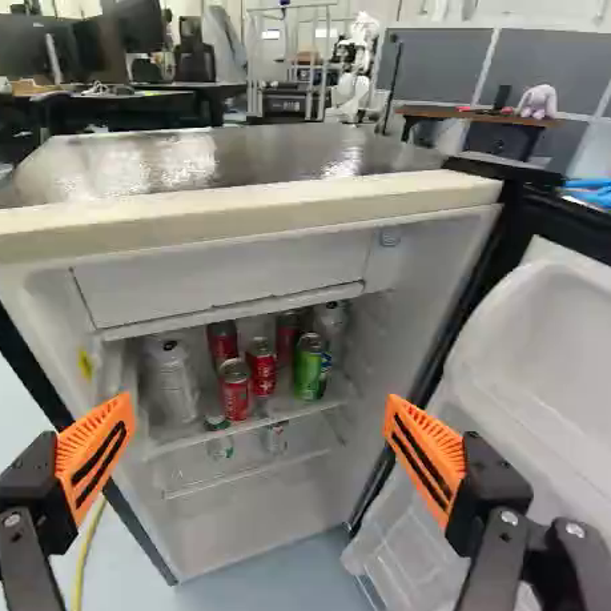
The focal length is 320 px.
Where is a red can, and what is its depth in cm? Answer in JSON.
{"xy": [233, 372], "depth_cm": 50.9}
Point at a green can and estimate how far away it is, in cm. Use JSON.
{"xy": [309, 376], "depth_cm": 53.7}
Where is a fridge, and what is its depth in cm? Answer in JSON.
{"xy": [120, 242], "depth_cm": 21.5}
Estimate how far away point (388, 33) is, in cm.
242.0
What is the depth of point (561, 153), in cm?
244.3
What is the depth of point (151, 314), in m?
0.354
